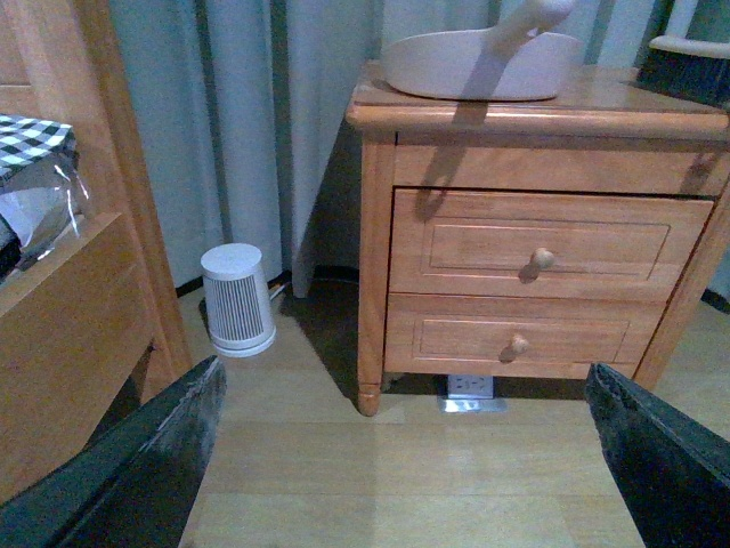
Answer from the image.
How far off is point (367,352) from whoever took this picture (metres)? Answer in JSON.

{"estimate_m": 0.670}

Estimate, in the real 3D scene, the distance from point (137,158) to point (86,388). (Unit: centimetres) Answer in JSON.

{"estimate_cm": 25.3}

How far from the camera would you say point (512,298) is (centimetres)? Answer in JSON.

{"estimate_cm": 60.9}

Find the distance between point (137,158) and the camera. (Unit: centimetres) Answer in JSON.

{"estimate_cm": 50.7}

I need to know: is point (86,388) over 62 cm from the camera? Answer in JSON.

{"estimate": false}

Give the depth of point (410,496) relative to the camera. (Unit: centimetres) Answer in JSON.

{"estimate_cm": 63.0}

